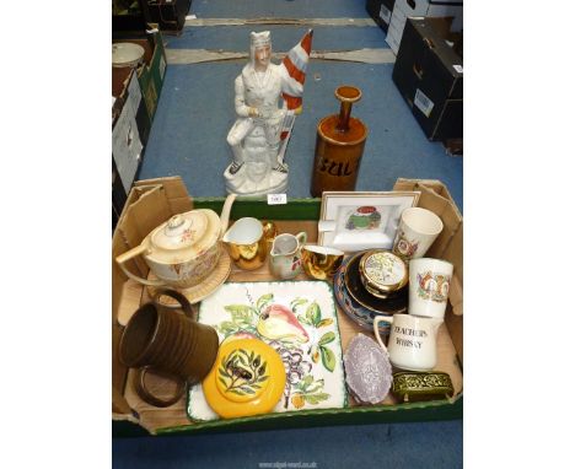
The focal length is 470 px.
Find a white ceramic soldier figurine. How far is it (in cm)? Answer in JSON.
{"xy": [258, 123], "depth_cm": 94.4}
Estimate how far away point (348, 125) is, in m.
0.962
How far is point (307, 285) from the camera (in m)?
0.891
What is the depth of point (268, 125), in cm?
94.1
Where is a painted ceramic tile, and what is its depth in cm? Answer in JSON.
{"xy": [286, 334], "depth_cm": 82.6}
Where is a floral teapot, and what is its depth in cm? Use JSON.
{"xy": [182, 248], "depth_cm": 77.4}
